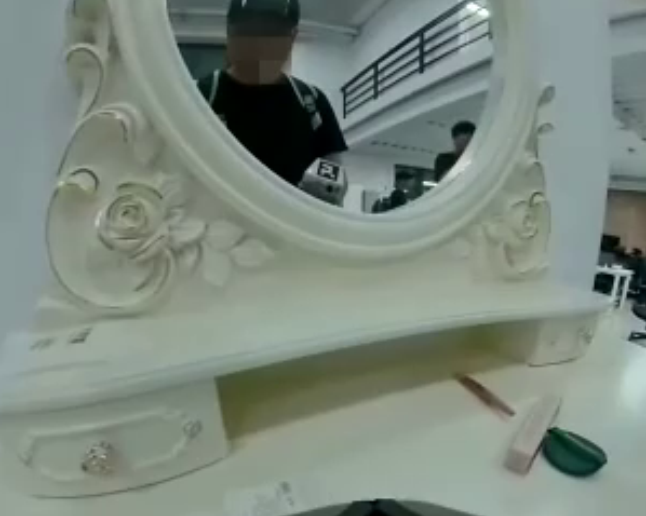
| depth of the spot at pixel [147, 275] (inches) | 12.2 |
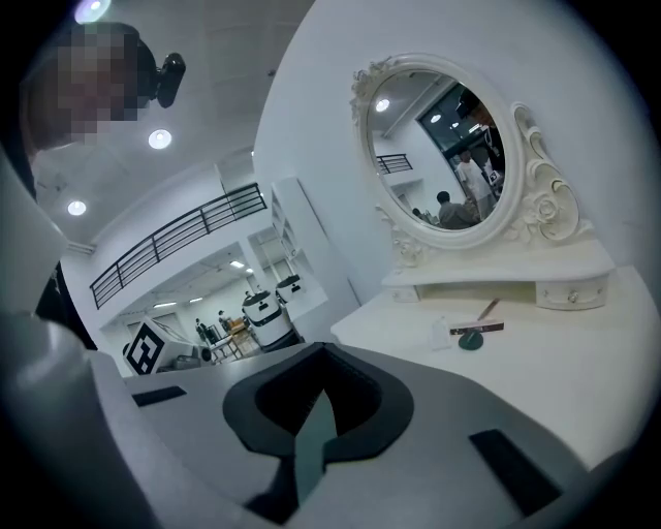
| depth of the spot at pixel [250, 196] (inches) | 134.0 |
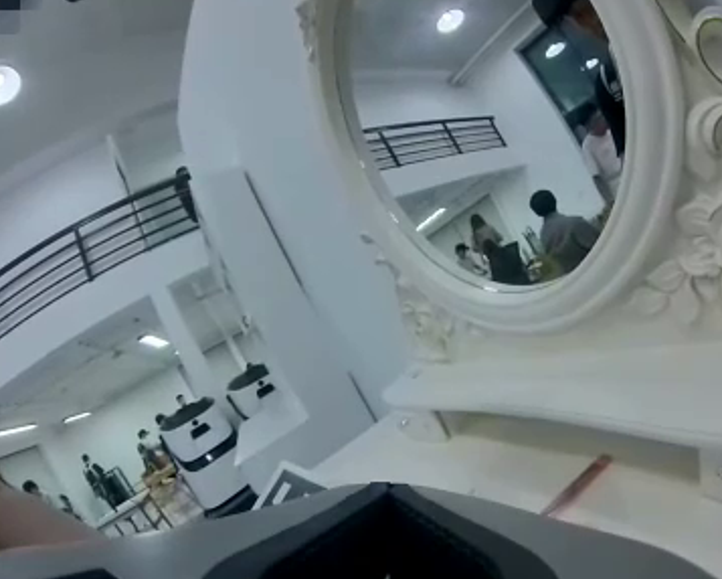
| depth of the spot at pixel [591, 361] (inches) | 11.9 |
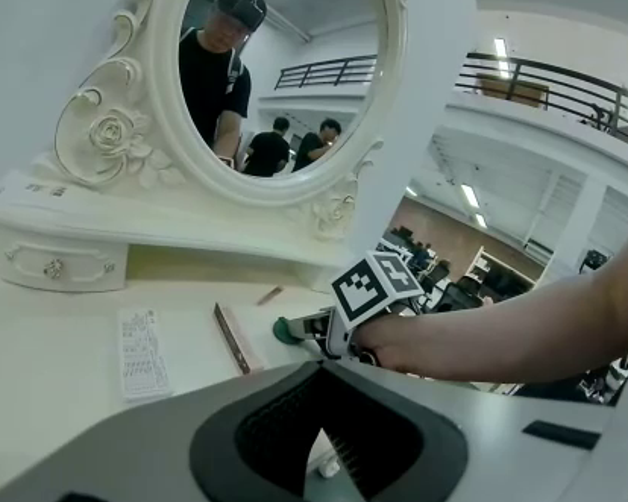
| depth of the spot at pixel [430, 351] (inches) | 8.6 |
